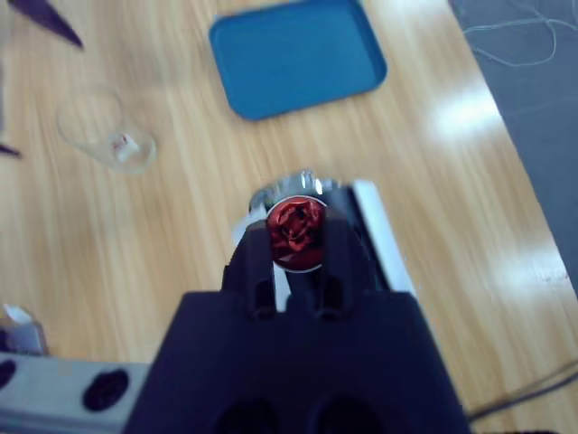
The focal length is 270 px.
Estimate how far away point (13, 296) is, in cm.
32.7
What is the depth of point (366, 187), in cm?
15.6
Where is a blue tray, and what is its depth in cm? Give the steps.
Pixel: (298, 54)
Opposite edges: (219, 73), (373, 33)
Size in the image = √((373 − 219)² + (73 − 33)²) = 159 px
Physical size ≈ 24.4 cm
Depth = focal length × physical size / size in the image = 270 × 24.4 / 159 = 41.4 cm
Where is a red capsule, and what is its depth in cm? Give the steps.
Pixel: (297, 227)
Opposite edges: (296, 196), (296, 271)
Size in the image = 271 − 196 = 75 px
Physical size ≈ 3.2 cm
Depth = focal length × physical size / size in the image = 270 × 3.2 / 75 = 11.5 cm
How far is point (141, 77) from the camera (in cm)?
38.2
